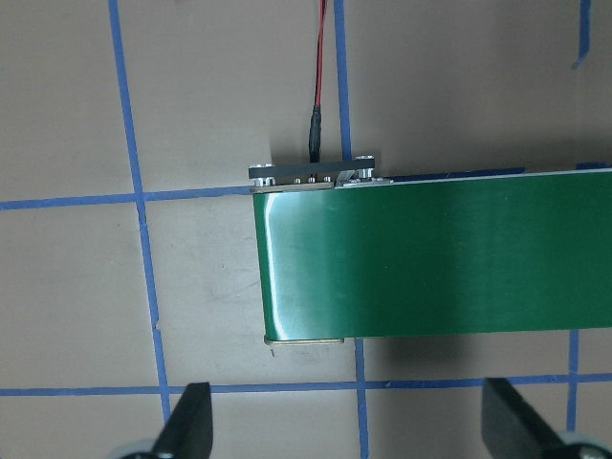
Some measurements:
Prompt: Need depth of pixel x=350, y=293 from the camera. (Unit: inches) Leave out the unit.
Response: 17.0

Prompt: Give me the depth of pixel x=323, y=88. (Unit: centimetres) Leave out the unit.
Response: 47.1

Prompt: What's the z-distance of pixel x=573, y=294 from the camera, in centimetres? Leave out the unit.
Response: 41.6

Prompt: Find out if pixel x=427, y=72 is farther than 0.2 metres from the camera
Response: yes

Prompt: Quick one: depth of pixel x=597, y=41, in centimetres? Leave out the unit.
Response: 44.5

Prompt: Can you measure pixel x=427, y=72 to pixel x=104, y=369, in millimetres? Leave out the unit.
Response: 511

